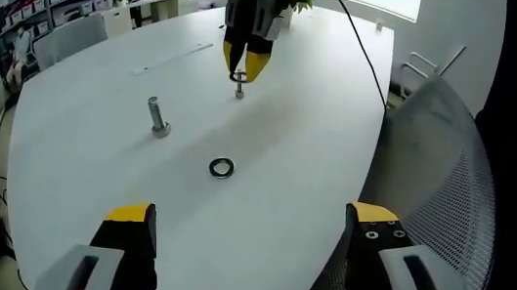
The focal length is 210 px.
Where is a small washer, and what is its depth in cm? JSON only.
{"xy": [217, 161], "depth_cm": 28.5}
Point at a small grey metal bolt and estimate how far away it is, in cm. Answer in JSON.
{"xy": [160, 129], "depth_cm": 31.6}
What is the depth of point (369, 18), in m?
1.830
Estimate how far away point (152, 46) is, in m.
0.684
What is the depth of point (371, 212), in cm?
8.7
